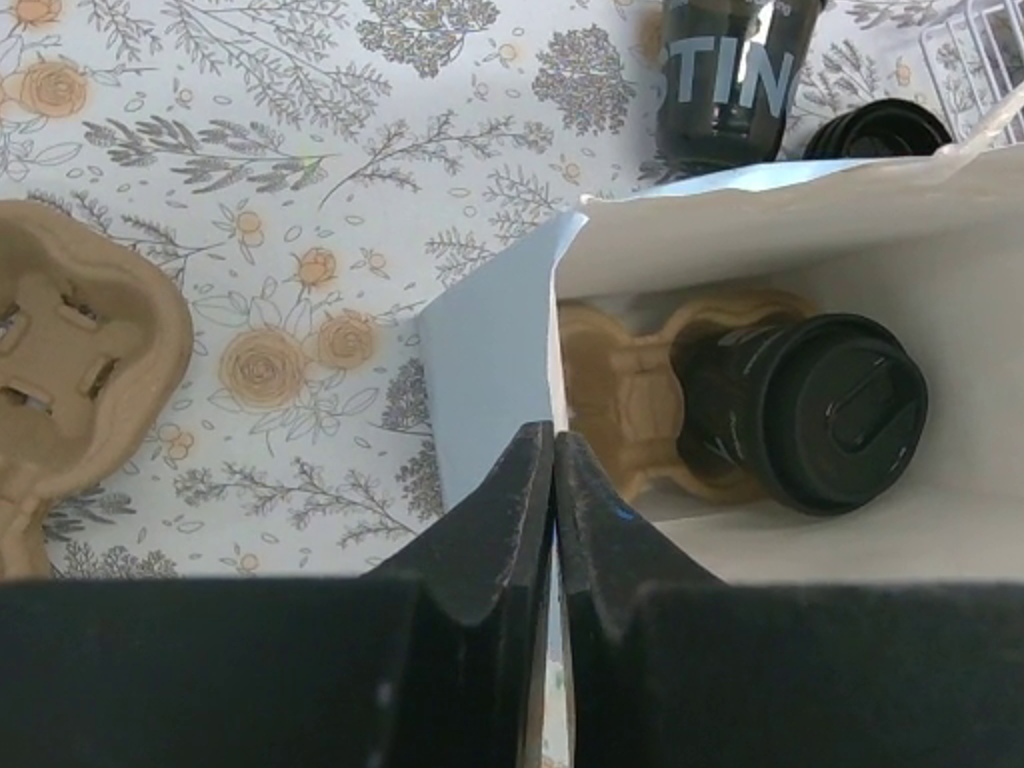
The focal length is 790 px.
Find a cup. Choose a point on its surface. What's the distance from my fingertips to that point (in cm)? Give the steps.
Where the fingertips would meet: at (553, 448), depth ≈ 14.9 cm
Cup: at (743, 1), depth ≈ 37.8 cm
Forward = object depth - fingertip depth = 37.8 - 14.9 = 22.9 cm
Right of the fingertips ≈ 9.0 cm
Down from the fingertips ≈ -18.9 cm
Total distance = √(forward² + right² + down²) = √(22.9² + 9.0² + (-18.9)²) = 31.0 cm
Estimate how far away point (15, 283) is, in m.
0.332
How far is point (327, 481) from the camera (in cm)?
38.6
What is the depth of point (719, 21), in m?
0.382
